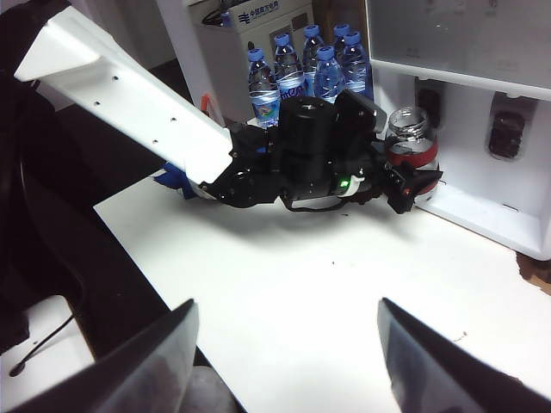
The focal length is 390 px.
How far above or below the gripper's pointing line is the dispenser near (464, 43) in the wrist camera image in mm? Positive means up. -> 15
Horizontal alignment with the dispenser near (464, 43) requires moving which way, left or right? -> right
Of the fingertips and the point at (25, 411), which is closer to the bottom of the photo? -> the point at (25, 411)
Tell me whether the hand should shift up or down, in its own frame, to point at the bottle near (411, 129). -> down
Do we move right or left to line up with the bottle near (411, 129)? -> right
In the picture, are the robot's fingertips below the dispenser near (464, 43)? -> yes
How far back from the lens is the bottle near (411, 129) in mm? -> 472
